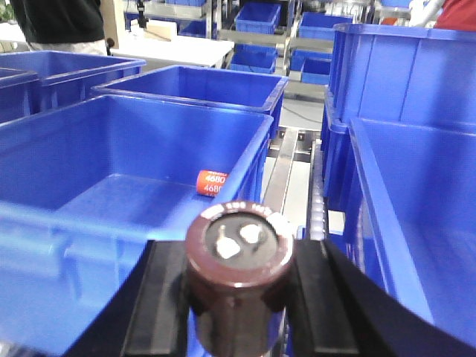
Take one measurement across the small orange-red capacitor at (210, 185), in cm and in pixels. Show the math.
Actual size: about 4.5 cm
Endpoints: (209, 195), (213, 171)
Apparent size = sqrt((213 - 209)^2 + (195 - 171)^2) = 24 px
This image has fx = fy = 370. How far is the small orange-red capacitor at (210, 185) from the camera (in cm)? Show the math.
Depth = focal length * actual size / apparent size = 370 * 4.5 / 24 = 69.4 cm
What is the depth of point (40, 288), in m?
0.310
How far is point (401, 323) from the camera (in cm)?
7.2
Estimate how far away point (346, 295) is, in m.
0.085
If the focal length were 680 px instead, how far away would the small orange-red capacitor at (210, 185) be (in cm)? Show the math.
Depth = focal length * actual size / apparent size = 680 * 4.5 / 24 = 127.5 cm
